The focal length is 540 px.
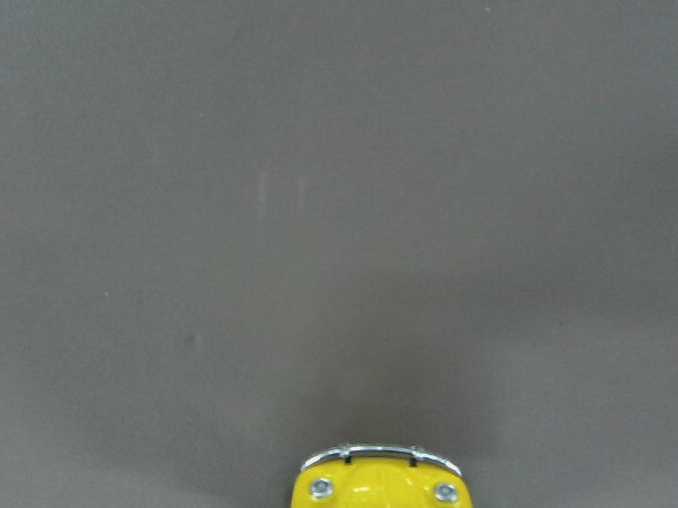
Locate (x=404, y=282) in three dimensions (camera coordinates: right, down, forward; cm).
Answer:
(2.0, 0.9, 16.4)

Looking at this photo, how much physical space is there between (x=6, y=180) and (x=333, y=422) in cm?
12.3

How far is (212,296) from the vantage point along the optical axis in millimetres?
162

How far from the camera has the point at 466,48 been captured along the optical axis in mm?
170

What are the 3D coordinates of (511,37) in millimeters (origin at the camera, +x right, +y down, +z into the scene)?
(55, -69, 171)

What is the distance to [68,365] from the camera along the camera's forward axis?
6.24 inches

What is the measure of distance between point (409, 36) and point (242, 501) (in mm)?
151

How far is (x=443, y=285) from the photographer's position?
0.164m

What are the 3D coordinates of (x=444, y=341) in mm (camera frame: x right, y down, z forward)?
(32, 27, 163)

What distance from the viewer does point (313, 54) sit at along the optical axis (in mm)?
169

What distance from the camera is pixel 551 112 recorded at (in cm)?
17.0

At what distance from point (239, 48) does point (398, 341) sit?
104 mm

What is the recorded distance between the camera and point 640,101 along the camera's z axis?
171 mm

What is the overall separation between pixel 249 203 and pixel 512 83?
0.300 ft

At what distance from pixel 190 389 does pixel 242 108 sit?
0.087m

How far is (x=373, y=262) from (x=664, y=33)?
4.77 inches

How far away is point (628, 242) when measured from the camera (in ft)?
0.548

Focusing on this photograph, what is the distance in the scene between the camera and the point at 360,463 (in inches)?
5.47
